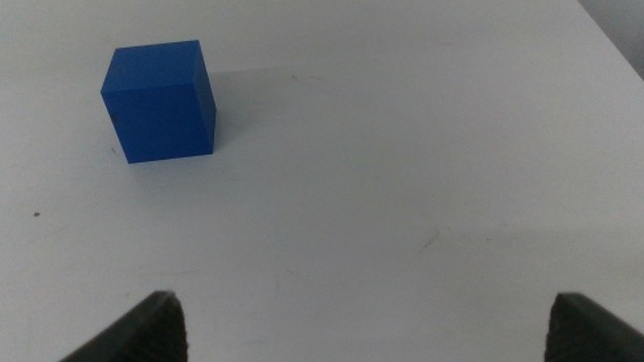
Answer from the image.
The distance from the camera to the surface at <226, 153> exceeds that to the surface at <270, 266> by 7.1cm.
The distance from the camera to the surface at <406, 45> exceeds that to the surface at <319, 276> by 16.2cm.
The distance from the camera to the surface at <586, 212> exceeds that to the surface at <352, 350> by 5.1cm.
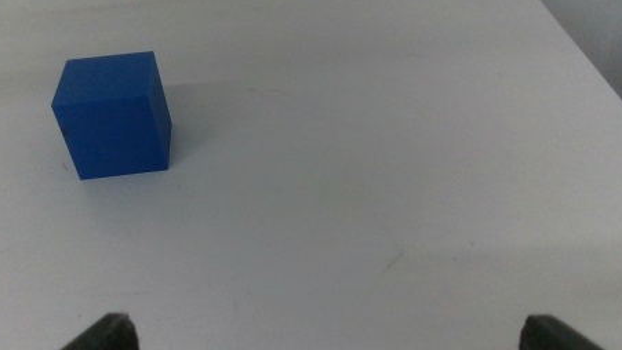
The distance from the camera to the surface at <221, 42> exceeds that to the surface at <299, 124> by 9.4cm.
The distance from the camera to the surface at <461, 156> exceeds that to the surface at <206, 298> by 7.4cm.
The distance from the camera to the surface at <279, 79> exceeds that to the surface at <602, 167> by 9.0cm.
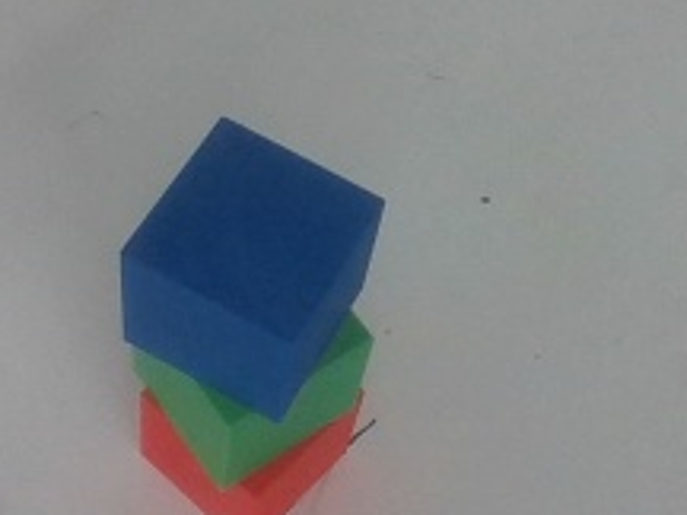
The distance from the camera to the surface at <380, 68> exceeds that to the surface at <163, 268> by 24.1cm.
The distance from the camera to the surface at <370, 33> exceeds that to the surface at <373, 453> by 10.5cm.
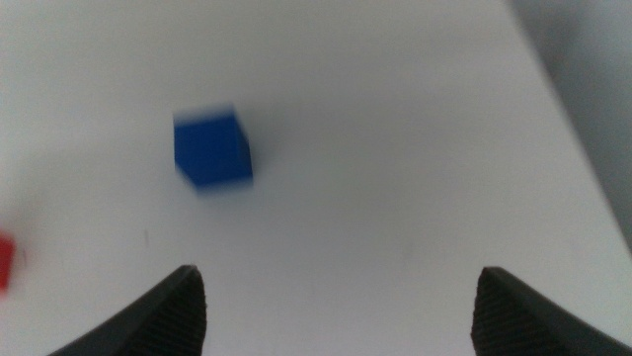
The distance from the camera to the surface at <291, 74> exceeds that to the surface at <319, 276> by 8.1cm.
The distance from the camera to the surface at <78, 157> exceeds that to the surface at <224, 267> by 5.7cm.
